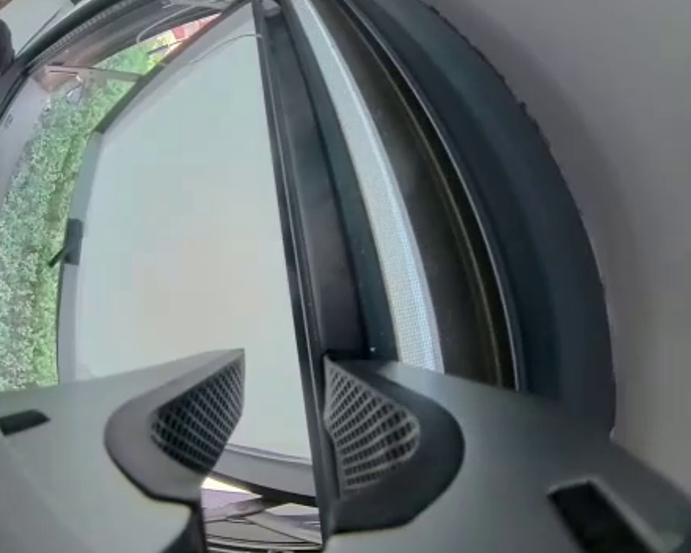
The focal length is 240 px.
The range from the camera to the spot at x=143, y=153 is 0.34 m.
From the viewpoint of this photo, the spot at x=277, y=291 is 0.25 m away.
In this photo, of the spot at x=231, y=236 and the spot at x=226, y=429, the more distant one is the spot at x=231, y=236.
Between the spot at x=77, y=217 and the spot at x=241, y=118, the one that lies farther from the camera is the spot at x=77, y=217.
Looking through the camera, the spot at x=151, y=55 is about 0.30 m away.
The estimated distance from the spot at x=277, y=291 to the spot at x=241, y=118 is 0.27 m.
